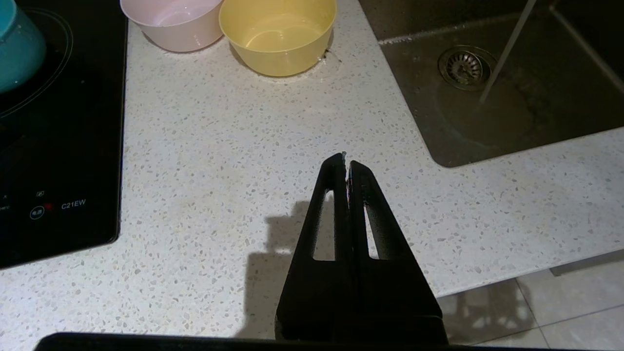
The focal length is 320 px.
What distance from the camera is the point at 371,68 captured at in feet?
1.158

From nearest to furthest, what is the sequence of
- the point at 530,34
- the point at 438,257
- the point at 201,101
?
the point at 438,257
the point at 201,101
the point at 530,34

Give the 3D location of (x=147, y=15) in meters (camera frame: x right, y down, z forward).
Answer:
(-0.200, -0.199, 0.382)

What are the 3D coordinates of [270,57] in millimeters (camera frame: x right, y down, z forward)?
(-41, -121, 314)

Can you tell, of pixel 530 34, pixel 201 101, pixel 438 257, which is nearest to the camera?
pixel 438 257

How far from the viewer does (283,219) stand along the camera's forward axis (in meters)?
0.283

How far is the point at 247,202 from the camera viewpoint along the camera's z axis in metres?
0.292

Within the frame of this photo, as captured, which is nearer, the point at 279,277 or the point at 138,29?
the point at 279,277

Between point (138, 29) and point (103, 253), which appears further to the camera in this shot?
point (138, 29)

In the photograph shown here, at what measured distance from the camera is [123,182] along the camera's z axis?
30.8cm

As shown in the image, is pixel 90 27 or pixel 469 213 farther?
pixel 90 27

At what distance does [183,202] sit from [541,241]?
1.027 ft

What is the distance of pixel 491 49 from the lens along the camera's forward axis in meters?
0.665

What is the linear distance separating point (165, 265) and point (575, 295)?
3.878 ft

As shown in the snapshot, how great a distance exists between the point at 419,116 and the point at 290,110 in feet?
1.169

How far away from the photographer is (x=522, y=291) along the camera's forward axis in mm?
966

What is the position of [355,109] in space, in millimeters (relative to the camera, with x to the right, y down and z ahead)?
(44, -73, 329)

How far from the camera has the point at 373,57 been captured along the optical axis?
36.0 cm

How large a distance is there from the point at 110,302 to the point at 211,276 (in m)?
0.085

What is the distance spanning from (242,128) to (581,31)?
2.478 ft

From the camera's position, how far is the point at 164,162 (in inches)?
12.36

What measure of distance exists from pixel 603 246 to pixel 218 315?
0.315 m

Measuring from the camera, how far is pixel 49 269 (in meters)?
0.276
